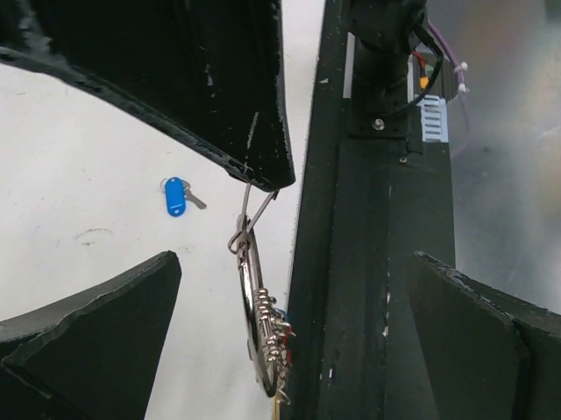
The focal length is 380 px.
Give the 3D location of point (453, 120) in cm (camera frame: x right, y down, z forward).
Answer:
(21.0, -10.9, 45.2)

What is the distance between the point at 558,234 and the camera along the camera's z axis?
0.380 metres

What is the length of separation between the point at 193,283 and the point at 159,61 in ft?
1.040

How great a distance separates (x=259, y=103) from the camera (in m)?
0.128

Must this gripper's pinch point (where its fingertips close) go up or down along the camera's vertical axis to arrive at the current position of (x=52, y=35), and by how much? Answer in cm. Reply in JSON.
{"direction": "up", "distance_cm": 6.3}

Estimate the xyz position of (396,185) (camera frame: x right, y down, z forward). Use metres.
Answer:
(0.131, -0.028, 0.424)

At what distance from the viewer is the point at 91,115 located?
0.514 m

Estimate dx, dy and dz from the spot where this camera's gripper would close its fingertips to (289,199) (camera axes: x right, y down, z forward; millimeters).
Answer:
(5, -31, 281)

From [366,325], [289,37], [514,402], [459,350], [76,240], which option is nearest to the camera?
[514,402]

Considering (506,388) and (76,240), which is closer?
(506,388)

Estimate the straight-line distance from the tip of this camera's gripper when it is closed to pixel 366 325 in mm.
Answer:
246

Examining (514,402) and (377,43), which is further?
(377,43)

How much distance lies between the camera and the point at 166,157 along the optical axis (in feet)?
1.547

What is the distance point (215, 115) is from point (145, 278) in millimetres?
56

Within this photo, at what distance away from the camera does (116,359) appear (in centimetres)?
9.9

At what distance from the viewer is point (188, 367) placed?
364mm

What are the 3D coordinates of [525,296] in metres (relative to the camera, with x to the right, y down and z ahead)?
(0.240, 0.084, 0.358)

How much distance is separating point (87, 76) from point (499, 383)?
124 mm

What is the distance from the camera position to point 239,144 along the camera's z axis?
132 millimetres

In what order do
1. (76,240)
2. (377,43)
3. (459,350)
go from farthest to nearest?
(76,240) > (377,43) > (459,350)

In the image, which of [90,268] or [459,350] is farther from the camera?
[90,268]

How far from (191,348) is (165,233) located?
130mm

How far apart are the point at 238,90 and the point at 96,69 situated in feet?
0.134

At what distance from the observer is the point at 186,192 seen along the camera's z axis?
1.463ft

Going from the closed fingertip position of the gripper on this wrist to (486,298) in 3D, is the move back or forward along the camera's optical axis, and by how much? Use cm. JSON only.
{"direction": "back", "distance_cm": 5.7}

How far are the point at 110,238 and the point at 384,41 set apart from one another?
36.7 centimetres

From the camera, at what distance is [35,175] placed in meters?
0.481
